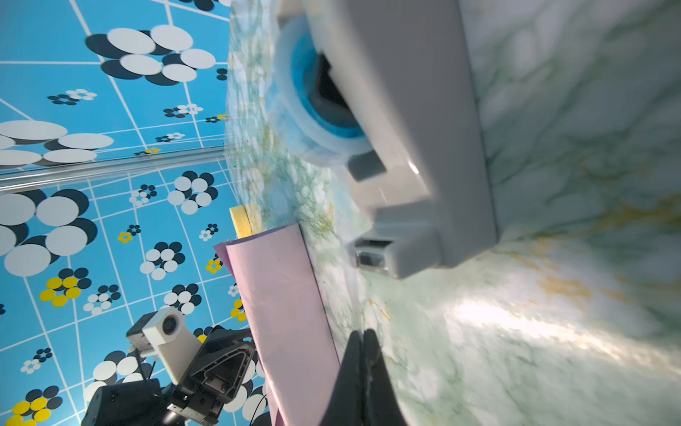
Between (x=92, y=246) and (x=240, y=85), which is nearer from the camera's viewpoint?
(x=240, y=85)

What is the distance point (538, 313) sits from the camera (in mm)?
86

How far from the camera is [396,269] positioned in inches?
3.00

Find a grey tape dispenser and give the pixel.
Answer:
(415, 128)

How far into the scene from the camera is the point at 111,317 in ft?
2.274

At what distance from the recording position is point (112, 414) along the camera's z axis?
11.25 inches

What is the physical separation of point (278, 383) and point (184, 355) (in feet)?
0.480

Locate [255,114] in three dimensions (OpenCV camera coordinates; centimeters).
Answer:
(-14.9, -12.5, 33.9)

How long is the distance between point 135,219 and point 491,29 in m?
1.007

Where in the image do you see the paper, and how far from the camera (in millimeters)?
[284, 302], 270 millimeters

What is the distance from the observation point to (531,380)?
95 millimetres

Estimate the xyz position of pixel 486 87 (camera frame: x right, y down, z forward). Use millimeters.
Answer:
(43, -38, 82)

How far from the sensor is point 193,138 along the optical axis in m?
0.740

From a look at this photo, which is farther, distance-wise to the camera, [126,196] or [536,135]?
[126,196]

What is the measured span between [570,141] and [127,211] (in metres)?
1.031

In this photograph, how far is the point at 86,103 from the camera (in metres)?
0.473

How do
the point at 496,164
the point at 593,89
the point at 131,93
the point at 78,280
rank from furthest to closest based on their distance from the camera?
the point at 78,280, the point at 131,93, the point at 496,164, the point at 593,89

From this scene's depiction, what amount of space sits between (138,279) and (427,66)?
39.20 inches

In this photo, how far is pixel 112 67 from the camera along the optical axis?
412mm
